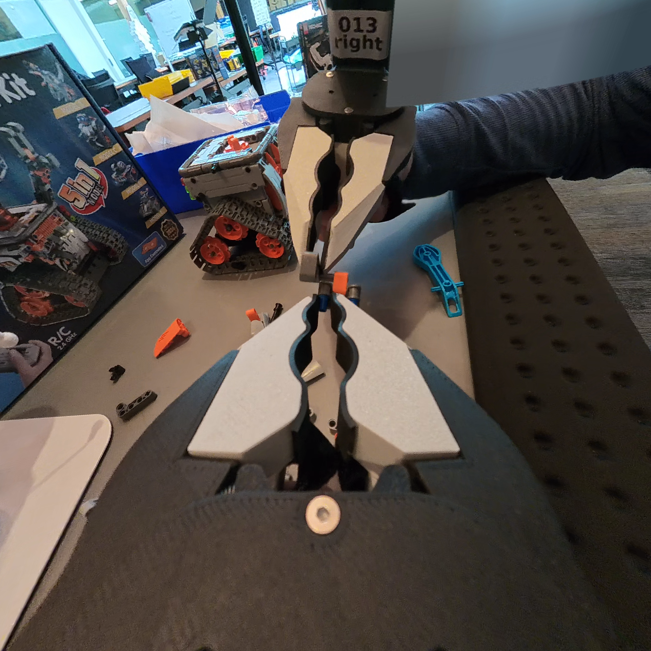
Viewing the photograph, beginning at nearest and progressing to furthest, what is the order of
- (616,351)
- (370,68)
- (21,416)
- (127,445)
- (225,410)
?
(225,410) → (616,351) → (370,68) → (127,445) → (21,416)

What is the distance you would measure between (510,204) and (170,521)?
1.182 ft

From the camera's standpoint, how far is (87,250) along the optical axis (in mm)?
327

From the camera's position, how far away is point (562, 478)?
135 mm

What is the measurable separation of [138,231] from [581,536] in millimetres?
507

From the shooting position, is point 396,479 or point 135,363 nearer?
point 396,479

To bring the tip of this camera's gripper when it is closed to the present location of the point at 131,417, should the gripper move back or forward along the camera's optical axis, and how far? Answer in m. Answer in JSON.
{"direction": "forward", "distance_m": 0.087}

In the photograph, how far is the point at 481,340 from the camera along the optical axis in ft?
0.654

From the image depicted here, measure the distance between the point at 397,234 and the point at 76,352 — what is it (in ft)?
1.306

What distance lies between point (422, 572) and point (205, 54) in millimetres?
3276

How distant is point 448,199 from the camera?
1.161 ft

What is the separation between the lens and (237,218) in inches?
11.51

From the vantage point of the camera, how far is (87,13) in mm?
4458

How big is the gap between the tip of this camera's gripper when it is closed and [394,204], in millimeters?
153

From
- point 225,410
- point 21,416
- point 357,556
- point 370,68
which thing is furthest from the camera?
point 21,416

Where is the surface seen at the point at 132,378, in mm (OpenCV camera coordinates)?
(-190, 53, 270)

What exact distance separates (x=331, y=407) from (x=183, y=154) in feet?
1.496

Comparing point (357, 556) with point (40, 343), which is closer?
point (357, 556)

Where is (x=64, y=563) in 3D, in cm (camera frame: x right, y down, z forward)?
(-17.0, 15.4, 17.7)

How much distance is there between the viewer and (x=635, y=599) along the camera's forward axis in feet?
0.350

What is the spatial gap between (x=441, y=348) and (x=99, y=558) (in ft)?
0.714

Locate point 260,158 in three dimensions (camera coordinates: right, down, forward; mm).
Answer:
(-67, -172, 281)

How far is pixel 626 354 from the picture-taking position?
16.7 centimetres

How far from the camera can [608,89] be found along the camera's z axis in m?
0.249

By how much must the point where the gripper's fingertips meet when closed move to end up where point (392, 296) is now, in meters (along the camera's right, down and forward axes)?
(0.065, -0.012, 0.114)

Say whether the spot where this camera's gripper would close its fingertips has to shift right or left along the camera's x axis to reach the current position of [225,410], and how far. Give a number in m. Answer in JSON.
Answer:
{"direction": "left", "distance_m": 0.027}
